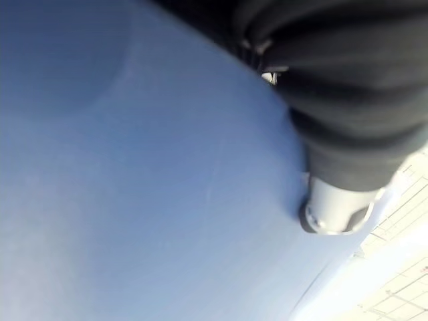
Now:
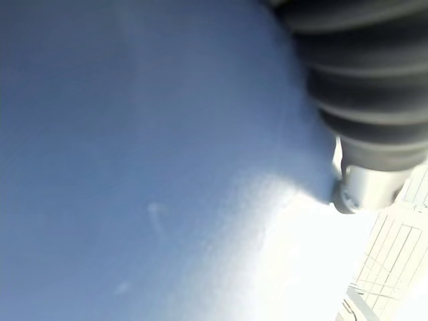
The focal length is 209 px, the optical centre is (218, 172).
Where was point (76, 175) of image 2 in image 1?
out of view
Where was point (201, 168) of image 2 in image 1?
out of view
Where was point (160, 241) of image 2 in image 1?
out of view
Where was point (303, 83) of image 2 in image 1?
moved
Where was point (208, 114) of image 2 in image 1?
out of view
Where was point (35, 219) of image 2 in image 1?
out of view
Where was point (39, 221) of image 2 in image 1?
out of view
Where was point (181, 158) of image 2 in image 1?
out of view
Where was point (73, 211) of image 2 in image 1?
out of view
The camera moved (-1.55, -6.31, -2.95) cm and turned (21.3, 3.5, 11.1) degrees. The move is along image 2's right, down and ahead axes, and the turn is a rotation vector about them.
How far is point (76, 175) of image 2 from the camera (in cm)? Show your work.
Match in image 1: out of view, so can't triangulate
Depth by eye ≈ 6.0 cm
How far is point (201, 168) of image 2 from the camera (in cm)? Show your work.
Match in image 1: out of view, so can't triangulate
Depth by eye ≈ 7.3 cm
